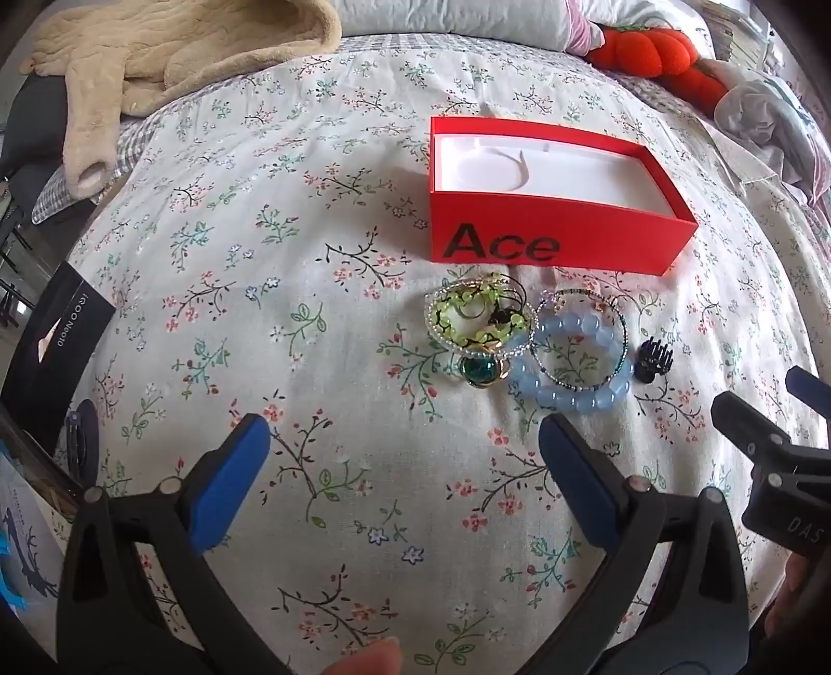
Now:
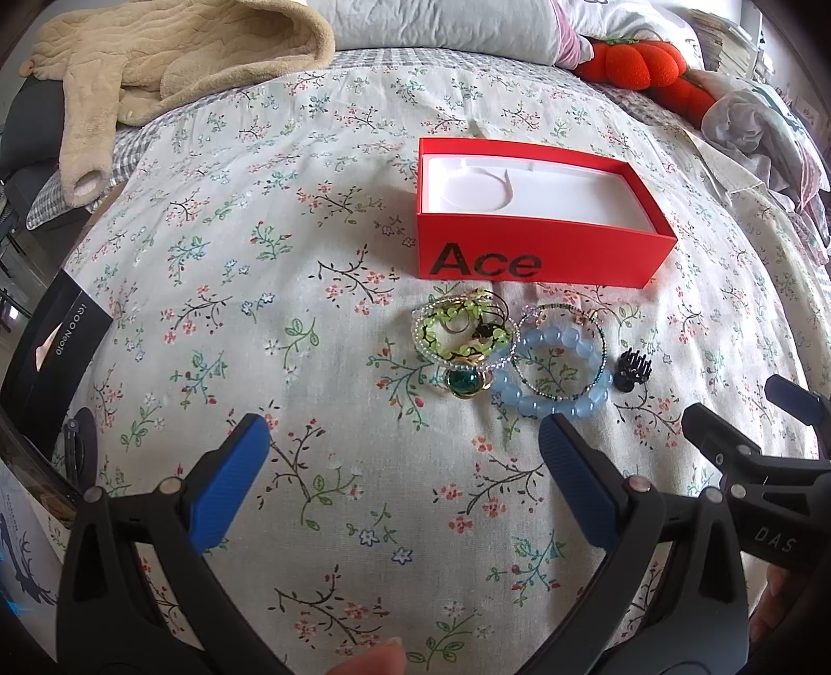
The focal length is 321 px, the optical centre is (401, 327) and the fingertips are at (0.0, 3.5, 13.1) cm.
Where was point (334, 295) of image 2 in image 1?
[342, 279]
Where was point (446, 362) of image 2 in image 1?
[461, 349]
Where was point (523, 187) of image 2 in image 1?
[539, 168]
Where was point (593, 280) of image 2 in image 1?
[612, 265]
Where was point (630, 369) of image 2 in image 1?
[651, 360]
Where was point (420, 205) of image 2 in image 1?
[433, 184]
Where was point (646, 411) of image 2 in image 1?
[666, 403]
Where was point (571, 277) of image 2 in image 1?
[589, 262]
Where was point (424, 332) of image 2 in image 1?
[438, 318]
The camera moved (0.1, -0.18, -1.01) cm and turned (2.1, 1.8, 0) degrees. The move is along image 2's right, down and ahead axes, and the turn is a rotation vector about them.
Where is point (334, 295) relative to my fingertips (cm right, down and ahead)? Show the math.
In image 1: (342, 279)
Lens distortion: small
Without the rotation = (342, 279) rotated by (-2.1, -1.8, 0) degrees = (332, 291)
Shift in y = 291 − 295 = -4 px, too small to triangulate
Depth by eye ≈ 19.6 cm
Right of the camera = (x − centre x) × depth ÷ focal length = (334 − 401) × 19.6 ÷ 321 = -4.1 cm
Down from the camera = (y − centre y) × depth ÷ focal length = (295 − 327) × 19.6 ÷ 321 = -2.0 cm
Offset = (right, down, depth) − fingertips = (-4.1, -2.0, 19.6) − (0.0, 3.5, 13.1) = (-4.1, -5.5, 6.5) cm
Would the fingertips close on that exact spot? no
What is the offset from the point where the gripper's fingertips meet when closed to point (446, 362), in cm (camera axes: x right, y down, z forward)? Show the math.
In image 1: (461, 349)
Lens distortion: small
Without the rotation = (461, 349) rotated by (-2.1, -1.8, 0) degrees = (451, 361)
Shift in x = 451 − 446 = 5 px, too small to triangulate
Depth by eye ≈ 16.3 cm
Right of the camera = (x − centre x) × depth ÷ focal length = (446 − 401) × 16.3 ÷ 321 = 2.3 cm
Down from the camera = (y − centre y) × depth ÷ focal length = (362 − 327) × 16.3 ÷ 321 = 1.8 cm
Offset = (right, down, depth) − fingertips = (2.3, 1.8, 16.3) − (0.0, 3.5, 13.1) = (2.3, -1.7, 3.2) cm
Would the fingertips close on that exact spot? no
